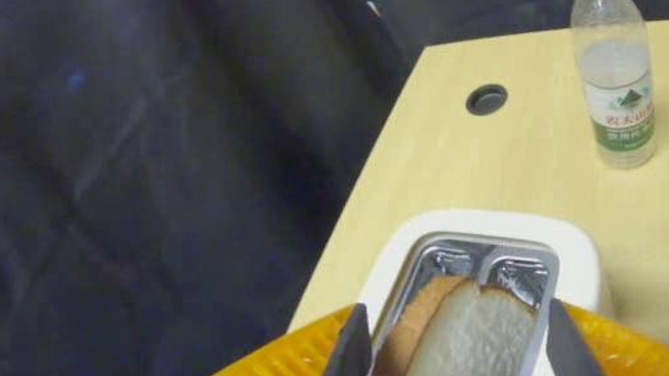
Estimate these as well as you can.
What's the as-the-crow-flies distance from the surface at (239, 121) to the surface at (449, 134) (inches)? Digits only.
12.1
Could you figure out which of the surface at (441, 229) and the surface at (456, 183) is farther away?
surface at (456, 183)
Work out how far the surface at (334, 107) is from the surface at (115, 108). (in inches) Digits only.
14.3
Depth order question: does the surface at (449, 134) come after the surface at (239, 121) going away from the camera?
No
